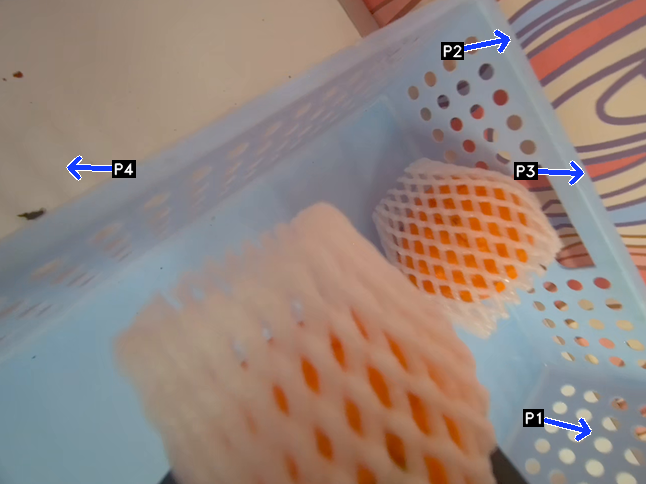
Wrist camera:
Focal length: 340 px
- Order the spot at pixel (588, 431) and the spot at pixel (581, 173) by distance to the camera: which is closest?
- The spot at pixel (581, 173).
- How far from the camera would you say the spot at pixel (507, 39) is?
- About 16.0 cm.
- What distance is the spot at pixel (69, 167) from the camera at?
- About 14.9 cm.
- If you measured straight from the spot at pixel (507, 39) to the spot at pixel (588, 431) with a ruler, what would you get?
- About 22.2 cm.
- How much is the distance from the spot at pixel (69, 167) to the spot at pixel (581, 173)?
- About 24.7 cm.
